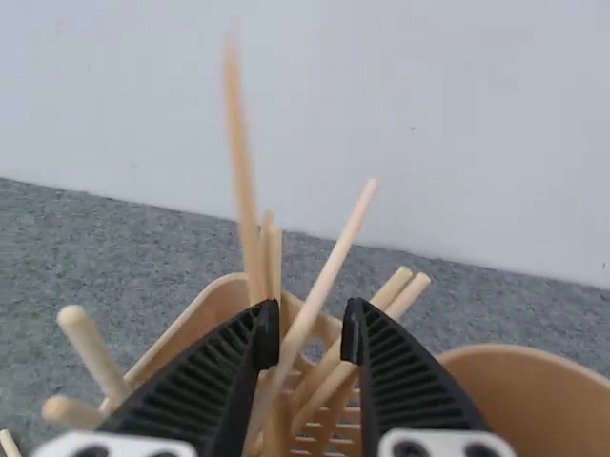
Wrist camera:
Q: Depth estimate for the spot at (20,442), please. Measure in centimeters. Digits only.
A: 24
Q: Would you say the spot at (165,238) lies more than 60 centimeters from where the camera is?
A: no
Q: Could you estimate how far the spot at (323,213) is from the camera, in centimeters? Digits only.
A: 39
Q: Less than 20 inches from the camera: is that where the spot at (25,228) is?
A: yes
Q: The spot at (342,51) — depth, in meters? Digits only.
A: 0.30
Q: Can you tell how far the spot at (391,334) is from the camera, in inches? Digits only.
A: 4
